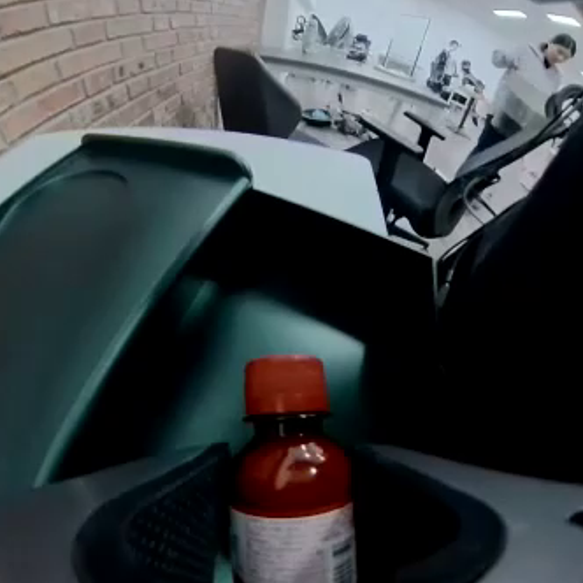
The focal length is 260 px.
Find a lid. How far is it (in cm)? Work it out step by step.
Position in the image: (290, 383)
Edge pixels: (247, 386), (326, 382)
Size in the image = √((326 − 247)² + (386 − 382)²) = 79 px
True size ≈ 2.7 cm
Depth = focal length × true size / size in the image = 260 × 2.7 / 79 = 8.9 cm
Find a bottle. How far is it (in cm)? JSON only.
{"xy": [290, 508], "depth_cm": 6.9}
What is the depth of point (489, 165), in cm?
65.4
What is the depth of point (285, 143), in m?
0.33
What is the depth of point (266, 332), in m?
0.18
